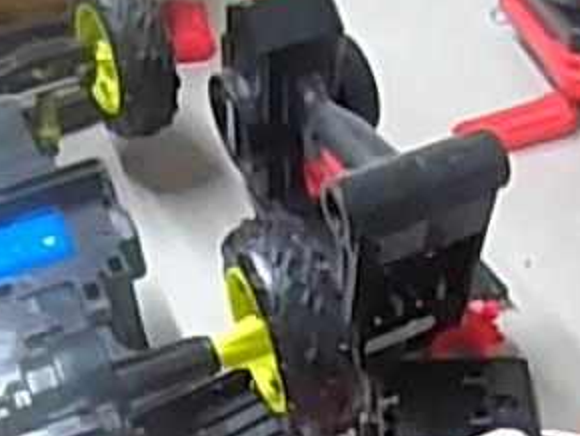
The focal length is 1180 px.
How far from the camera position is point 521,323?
600 mm

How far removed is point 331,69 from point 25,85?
7.07 inches

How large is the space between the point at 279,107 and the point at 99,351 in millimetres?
178

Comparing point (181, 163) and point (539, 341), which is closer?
point (539, 341)

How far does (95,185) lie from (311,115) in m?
0.112

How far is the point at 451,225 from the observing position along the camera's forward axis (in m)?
0.512

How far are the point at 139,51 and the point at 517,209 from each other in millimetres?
226

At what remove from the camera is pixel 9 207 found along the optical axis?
0.575 m

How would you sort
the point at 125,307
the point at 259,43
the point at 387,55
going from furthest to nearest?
the point at 387,55
the point at 259,43
the point at 125,307

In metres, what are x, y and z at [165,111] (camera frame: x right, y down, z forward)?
(-0.070, -0.060, 0.657)

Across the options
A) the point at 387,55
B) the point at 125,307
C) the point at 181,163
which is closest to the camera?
the point at 125,307

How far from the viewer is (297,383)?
1.486 feet

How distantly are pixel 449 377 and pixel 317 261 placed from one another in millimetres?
143

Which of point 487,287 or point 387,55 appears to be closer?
point 487,287

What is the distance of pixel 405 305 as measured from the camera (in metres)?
0.565

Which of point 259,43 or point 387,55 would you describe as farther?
point 387,55

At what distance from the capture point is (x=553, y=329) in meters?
0.596

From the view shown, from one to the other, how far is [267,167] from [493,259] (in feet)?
0.426

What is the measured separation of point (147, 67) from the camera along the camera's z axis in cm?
63.7

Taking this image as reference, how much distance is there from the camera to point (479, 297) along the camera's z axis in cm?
59.7

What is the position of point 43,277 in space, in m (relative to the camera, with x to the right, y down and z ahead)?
(-0.110, 0.026, 0.524)

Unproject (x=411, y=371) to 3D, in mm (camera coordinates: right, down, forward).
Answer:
(59, 75, 579)

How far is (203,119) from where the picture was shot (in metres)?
0.659
